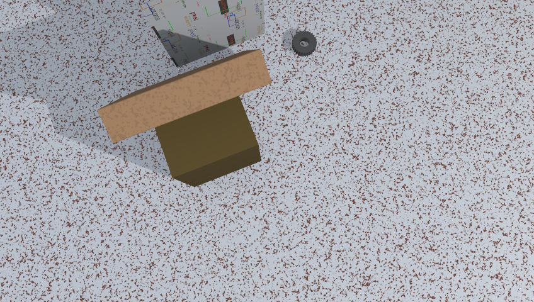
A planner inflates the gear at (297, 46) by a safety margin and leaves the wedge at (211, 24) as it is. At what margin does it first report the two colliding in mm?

29 mm.

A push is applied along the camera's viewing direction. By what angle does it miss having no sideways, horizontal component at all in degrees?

10°.

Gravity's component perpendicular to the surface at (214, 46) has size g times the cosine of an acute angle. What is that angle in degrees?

90°.

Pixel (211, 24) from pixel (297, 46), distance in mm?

91 mm.

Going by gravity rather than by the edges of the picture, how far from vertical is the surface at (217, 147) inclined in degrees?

90°.

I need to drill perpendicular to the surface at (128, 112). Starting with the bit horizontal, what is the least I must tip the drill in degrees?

65°.

